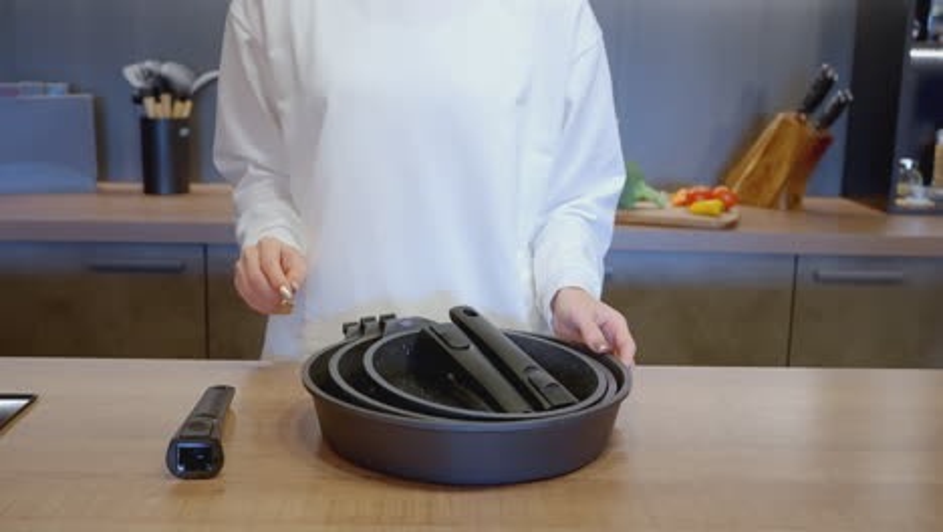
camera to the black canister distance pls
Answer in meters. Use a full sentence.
From the viewpoint of this photo, the black canister is 2.96 m away.
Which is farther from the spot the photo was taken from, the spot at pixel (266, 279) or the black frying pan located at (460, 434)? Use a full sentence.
Of the spot at pixel (266, 279) and the black frying pan located at (460, 434), the one sitting further away is the spot at pixel (266, 279).
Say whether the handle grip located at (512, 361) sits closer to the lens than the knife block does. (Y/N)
Y
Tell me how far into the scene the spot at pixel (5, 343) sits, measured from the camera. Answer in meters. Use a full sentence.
The photo places the spot at pixel (5, 343) at a depth of 2.72 m.
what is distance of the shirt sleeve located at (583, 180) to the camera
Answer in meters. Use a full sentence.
The depth of the shirt sleeve located at (583, 180) is 1.86 m.
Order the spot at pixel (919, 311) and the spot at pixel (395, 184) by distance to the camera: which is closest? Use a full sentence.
Out of the spot at pixel (919, 311) and the spot at pixel (395, 184), closest to the camera is the spot at pixel (395, 184).
